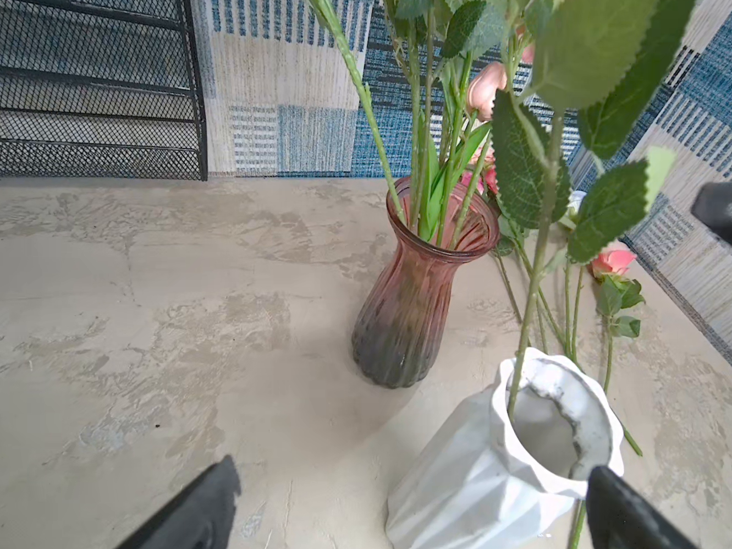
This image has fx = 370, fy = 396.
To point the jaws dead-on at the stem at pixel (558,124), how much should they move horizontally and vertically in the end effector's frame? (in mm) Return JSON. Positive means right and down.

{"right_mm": 52, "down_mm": -75}

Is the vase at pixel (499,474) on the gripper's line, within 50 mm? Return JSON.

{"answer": false}

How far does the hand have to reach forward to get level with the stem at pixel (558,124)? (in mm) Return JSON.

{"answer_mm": 72}

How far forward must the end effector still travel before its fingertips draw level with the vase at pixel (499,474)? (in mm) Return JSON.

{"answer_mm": 62}

